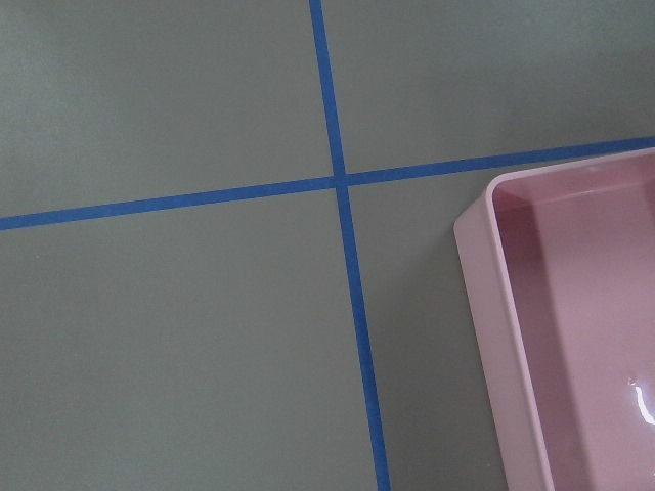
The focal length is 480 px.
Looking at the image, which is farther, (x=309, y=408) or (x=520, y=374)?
(x=309, y=408)

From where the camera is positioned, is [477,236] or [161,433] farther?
[161,433]

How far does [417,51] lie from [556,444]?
1.097ft

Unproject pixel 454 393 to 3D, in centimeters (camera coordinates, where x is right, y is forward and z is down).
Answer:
(10.0, 37.4, 11.4)

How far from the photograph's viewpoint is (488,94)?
0.397m

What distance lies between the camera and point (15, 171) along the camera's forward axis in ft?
1.244

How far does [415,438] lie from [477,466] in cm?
5.3

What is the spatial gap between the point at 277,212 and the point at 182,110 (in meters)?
0.114

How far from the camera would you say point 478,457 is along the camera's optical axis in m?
0.370

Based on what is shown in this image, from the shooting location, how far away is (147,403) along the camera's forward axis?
0.366m

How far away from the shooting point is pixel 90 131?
38.4 cm

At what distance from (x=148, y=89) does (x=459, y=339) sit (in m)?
0.321

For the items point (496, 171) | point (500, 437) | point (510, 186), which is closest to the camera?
point (510, 186)

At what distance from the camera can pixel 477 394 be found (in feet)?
1.227

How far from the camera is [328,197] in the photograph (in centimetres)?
38.5

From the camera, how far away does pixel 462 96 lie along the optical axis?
39.6cm

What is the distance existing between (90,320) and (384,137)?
27.5 centimetres

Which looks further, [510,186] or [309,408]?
[309,408]

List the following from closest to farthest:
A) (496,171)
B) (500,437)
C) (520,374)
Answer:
1. (520,374)
2. (500,437)
3. (496,171)

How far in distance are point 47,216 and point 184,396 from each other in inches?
7.05

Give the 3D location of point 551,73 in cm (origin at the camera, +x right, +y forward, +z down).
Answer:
(18.8, 40.1, -14.8)

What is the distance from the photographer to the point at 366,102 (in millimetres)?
393

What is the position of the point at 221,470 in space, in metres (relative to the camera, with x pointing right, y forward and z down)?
(-0.081, 0.363, 0.169)
